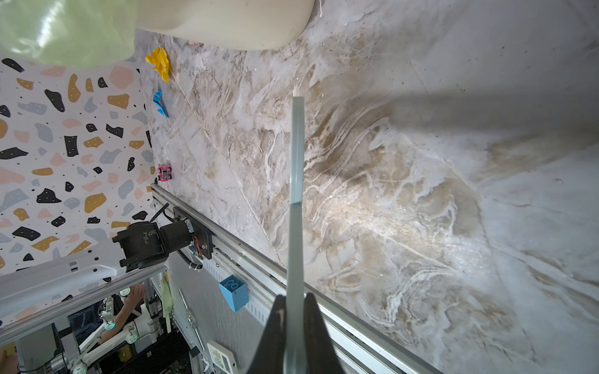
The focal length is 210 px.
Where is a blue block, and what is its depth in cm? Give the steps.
Position in the image: (234, 287)
Endpoints: (227, 278), (244, 305)
Span in the image = √((244 − 227)² + (305 − 278)²) = 32 px
True span ≈ 5.9 cm
Distance from the camera = focal length × true span ÷ span in the image = 210 × 5.9 ÷ 32 = 38.7 cm
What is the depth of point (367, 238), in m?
0.220
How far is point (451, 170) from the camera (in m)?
0.162
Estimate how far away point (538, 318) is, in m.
0.145
